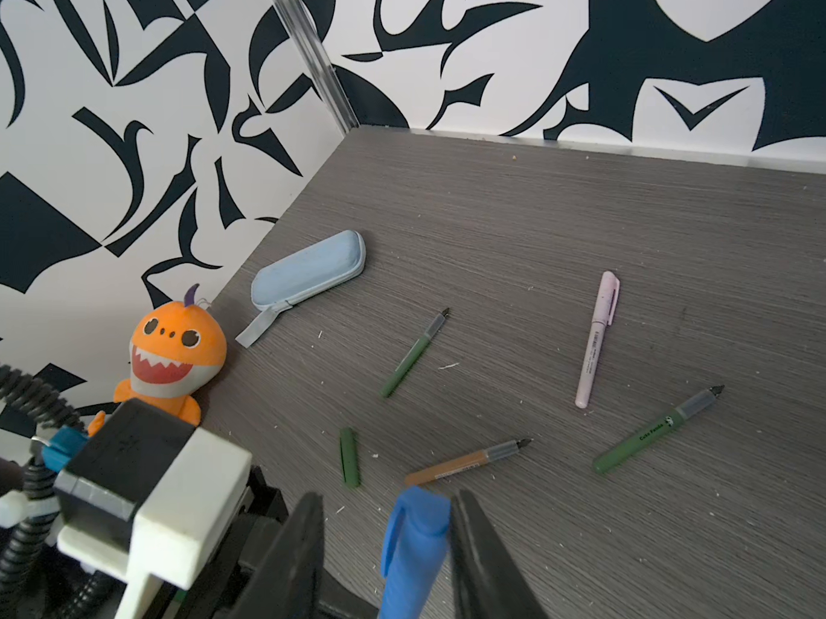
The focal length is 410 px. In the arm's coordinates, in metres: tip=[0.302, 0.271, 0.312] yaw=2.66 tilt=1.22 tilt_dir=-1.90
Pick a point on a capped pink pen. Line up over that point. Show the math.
Capped pink pen: pixel (596, 340)
Where the gripper would land: (412, 521)
Offset right in the picture ≈ 0.088 m
Offset up in the picture ≈ 0.194 m
Picture right, in the arm's axes = (cos(yaw), sin(yaw)) = (cos(2.66), sin(2.66)) = (-0.886, 0.463)
Picture up, in the arm's axes = (-sin(yaw), cos(yaw)) = (-0.463, -0.886)
Move = offset right × picture right + offset up × picture up = 0.088 × (-0.886, 0.463) + 0.194 × (-0.463, -0.886) = (-0.168, -0.131) m
New position = tip + move = (0.302, 0.271) + (-0.168, -0.131) = (0.134, 0.140) m
Distance to move = √((-0.168)² + (-0.131)²) = 0.213 m
Lined up to begin with (within 0.02 m)? 0.213 ≥ 0.02, so no
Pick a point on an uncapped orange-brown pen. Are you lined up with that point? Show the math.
Uncapped orange-brown pen: pixel (470, 461)
Where the gripper would land: (412, 521)
Offset right in the picture ≈ -0.048 m, after correcting for the viewing angle (in raw pixels, the point is right of the landing spot)
Offset up in the picture ≈ 0.108 m
Picture right, in the arm's axes = (cos(yaw), sin(yaw)) = (cos(2.66), sin(2.66)) = (-0.886, 0.463)
Picture up, in the arm's axes = (-sin(yaw), cos(yaw)) = (-0.463, -0.886)
Move = offset right × picture right + offset up × picture up = -0.048 × (-0.886, 0.463) + 0.108 × (-0.463, -0.886) = (-0.007, -0.118) m
New position = tip + move = (0.302, 0.271) + (-0.007, -0.118) = (0.295, 0.153) m
Distance to move = √((-0.007)² + (-0.118)²) = 0.118 m
Lined up (within 0.02 m)? 0.118 ≥ 0.02, so no
